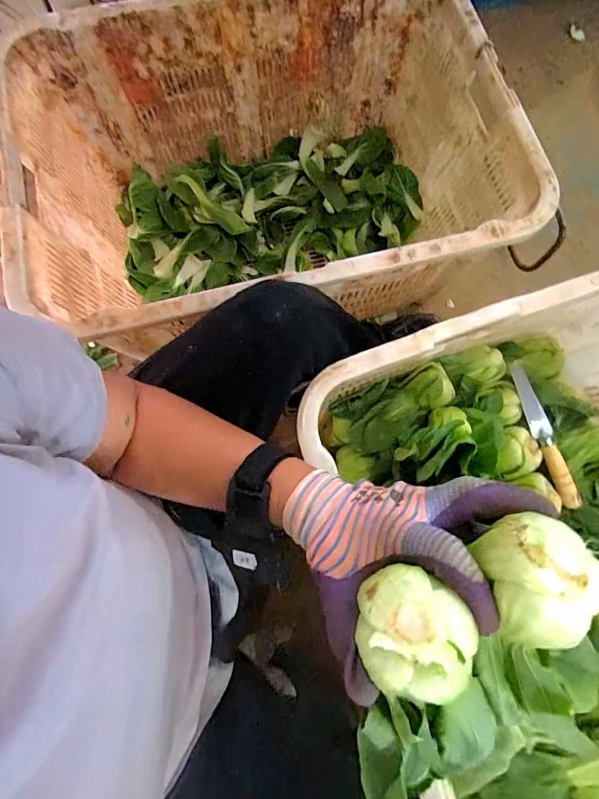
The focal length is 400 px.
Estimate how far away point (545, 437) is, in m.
0.58
